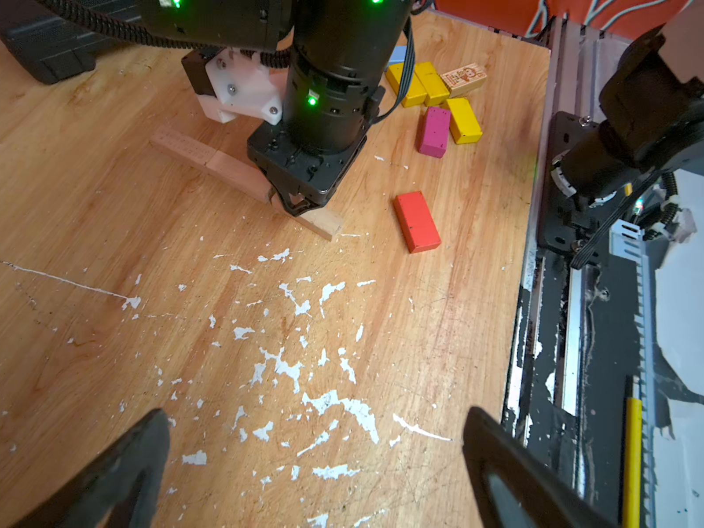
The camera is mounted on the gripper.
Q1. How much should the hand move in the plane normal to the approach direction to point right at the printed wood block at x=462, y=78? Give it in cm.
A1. 19.4 cm to the right / 10.5 cm up

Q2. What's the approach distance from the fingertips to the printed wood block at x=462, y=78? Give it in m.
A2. 0.389 m

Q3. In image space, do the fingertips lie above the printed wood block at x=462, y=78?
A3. no

